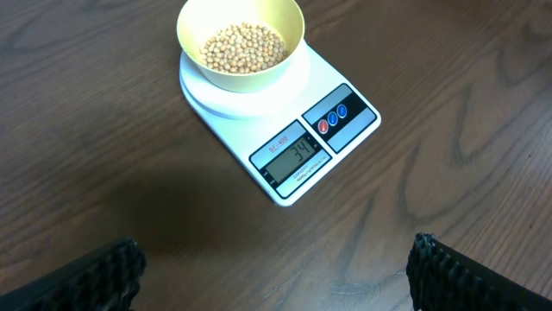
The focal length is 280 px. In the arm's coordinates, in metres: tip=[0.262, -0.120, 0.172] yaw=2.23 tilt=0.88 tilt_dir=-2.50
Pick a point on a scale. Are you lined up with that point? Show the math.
Scale: at (290, 128)
Going straight down, the gripper lands at: (271, 272)
Error right in the picture: about 0.016 m
Error up in the picture: about 0.136 m
Picture right, in the arm's axes = (cos(yaw), sin(yaw)) = (cos(2.23), sin(2.23)) = (-0.612, 0.790)
Picture up, in the arm's axes = (-sin(yaw), cos(yaw)) = (-0.790, -0.612)
Move = error right * picture right + error up * picture up = 0.016 * (-0.612, 0.790) + 0.136 * (-0.790, -0.612) = (-0.117, -0.071) m
Goal = tip + move = (0.262, -0.120) + (-0.117, -0.071) = (0.145, -0.191) m
Length of the move = sqrt((-0.117)^2 + (-0.071)^2) = 0.137 m
Lined up (within 0.02 m)? 0.137 >= 0.02, so no
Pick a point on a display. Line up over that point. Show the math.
Display: at (294, 156)
Going straight down, the gripper lands at: (271, 272)
Error right in the picture: about 0.020 m
Error up in the picture: about 0.106 m
Picture right, in the arm's axes = (cos(yaw), sin(yaw)) = (cos(2.23), sin(2.23)) = (-0.612, 0.790)
Picture up, in the arm's axes = (-sin(yaw), cos(yaw)) = (-0.790, -0.612)
Move = error right * picture right + error up * picture up = 0.020 * (-0.612, 0.790) + 0.106 * (-0.790, -0.612) = (-0.096, -0.049) m
Goal = tip + move = (0.262, -0.120) + (-0.096, -0.049) = (0.166, -0.169) m
Length of the move = sqrt((-0.096)^2 + (-0.049)^2) = 0.108 m
Already lined up (within 0.02 m)? 0.108 >= 0.02, so no
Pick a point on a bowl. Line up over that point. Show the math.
Bowl: at (208, 15)
Going straight down, the gripper lands at: (271, 272)
Error right in the picture: about -0.071 m
Error up in the picture: about 0.238 m
Picture right, in the arm's axes = (cos(yaw), sin(yaw)) = (cos(2.23), sin(2.23)) = (-0.612, 0.790)
Picture up, in the arm's axes = (-sin(yaw), cos(yaw)) = (-0.790, -0.612)
Move = error right * picture right + error up * picture up = -0.071 * (-0.612, 0.790) + 0.238 * (-0.790, -0.612) = (-0.145, -0.202) m
Goal = tip + move = (0.262, -0.120) + (-0.145, -0.202) = (0.117, -0.322) m
Length of the move = sqrt((-0.145)^2 + (-0.202)^2) = 0.249 m
Already lined up (within 0.02 m)? 0.249 >= 0.02, so no
